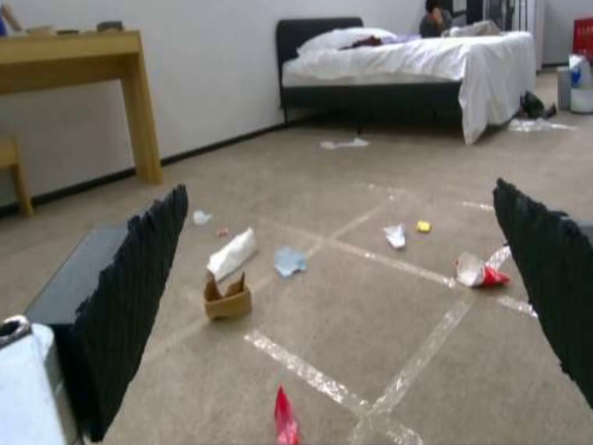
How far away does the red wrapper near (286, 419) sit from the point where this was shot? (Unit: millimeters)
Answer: around 788 millimeters
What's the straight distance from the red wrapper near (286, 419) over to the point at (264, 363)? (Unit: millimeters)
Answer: around 205 millimeters
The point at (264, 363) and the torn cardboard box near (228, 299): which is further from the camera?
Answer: the torn cardboard box near (228, 299)
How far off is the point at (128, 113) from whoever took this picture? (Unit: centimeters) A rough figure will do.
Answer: around 270 centimeters
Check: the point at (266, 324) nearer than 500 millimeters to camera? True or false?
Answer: false
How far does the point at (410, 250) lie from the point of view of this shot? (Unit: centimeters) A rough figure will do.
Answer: around 137 centimeters
